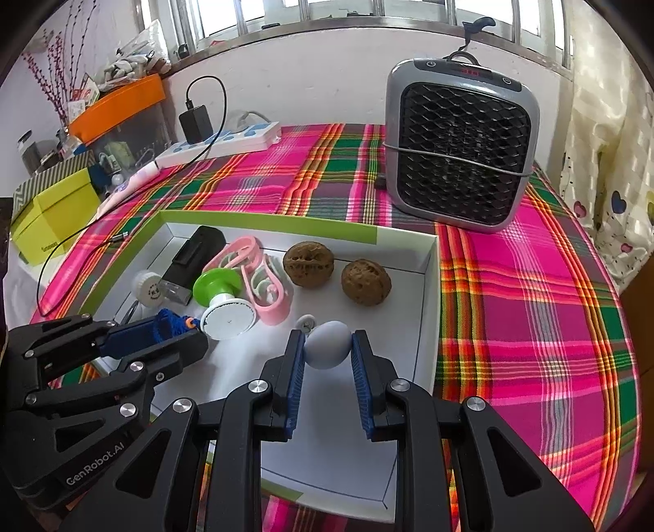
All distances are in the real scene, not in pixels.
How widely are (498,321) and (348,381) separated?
0.102 meters

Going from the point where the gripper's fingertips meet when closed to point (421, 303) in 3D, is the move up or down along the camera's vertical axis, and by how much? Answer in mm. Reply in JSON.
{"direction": "up", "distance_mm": 19}

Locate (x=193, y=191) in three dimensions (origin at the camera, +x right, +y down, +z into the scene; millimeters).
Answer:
(-171, -108, 282)

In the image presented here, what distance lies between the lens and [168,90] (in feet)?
1.331

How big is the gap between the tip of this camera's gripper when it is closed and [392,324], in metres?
0.040

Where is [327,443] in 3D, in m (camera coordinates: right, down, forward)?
(0.001, 0.082, 0.103)

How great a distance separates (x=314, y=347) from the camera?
10.7 centimetres

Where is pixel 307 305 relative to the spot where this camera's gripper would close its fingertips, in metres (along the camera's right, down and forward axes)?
(-0.012, -0.017, 0.026)

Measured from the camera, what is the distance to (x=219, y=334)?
0.443 ft

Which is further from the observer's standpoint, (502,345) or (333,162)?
(333,162)

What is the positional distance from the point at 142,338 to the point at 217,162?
0.318 meters

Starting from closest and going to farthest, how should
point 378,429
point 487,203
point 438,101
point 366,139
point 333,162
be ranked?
point 378,429
point 438,101
point 487,203
point 333,162
point 366,139

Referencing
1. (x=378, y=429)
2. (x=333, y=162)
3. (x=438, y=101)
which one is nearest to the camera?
(x=378, y=429)

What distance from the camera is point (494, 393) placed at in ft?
0.341

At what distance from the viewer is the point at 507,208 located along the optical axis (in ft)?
0.479

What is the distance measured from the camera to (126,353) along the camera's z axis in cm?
10.4

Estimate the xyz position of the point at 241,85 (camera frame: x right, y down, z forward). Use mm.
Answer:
(-181, -405, 406)

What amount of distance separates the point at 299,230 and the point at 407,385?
120 millimetres

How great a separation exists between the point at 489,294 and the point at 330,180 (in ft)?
0.625

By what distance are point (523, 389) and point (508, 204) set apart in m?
0.128

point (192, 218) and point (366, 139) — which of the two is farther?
point (366, 139)

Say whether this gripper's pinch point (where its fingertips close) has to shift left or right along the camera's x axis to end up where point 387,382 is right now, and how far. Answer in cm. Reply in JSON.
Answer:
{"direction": "right", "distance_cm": 2.1}

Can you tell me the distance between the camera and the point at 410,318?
14.1 cm

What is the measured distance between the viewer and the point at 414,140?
0.147 m

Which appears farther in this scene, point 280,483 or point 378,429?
point 280,483

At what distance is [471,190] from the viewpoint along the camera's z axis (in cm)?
15.1

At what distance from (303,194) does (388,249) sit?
11.7cm
